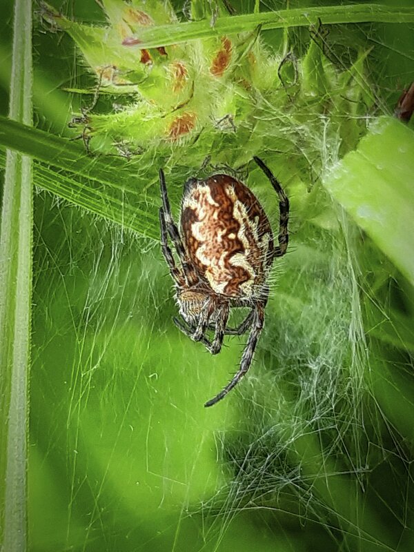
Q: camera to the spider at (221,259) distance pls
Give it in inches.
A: Maybe 3.0 inches.
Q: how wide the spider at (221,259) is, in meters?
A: About 0.010 meters, judging by the image.
